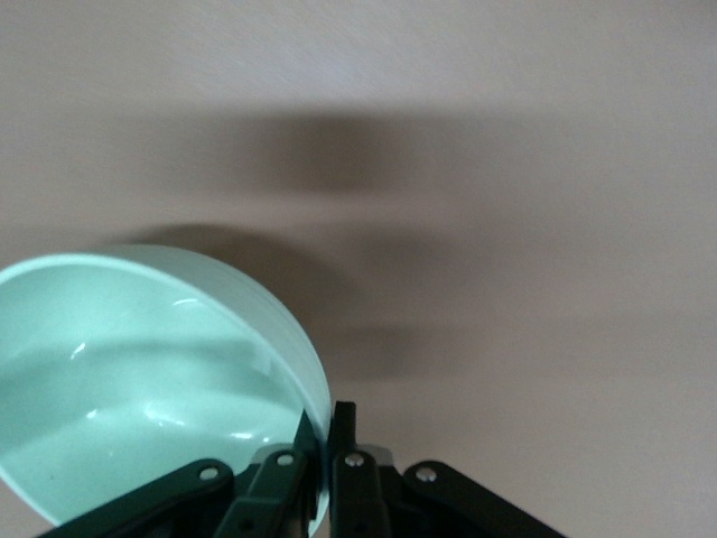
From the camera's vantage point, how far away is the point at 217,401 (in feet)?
0.645

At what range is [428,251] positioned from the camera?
18.5 centimetres

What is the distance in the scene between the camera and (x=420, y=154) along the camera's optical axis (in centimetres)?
17.0

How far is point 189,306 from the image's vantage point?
0.180 meters

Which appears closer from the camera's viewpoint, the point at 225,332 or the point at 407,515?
the point at 407,515

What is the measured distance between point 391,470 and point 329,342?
8.3 centimetres

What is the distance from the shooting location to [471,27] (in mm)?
154

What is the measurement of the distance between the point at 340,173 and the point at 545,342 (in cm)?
12.3

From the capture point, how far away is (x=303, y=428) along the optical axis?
0.450 ft

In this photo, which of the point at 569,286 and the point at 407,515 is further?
the point at 569,286

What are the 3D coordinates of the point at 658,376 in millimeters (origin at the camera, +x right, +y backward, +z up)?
(147, -212, -52)

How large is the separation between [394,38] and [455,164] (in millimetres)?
51

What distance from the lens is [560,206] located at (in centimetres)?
17.9

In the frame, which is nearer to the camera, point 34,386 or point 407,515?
point 407,515

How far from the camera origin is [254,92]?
16.0 cm

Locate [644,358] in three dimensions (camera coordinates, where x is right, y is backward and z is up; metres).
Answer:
(0.137, -0.208, -0.042)

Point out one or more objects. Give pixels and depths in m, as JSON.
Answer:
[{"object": "bowl", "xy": [147, 381], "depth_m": 0.191}]

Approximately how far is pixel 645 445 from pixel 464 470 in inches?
3.83
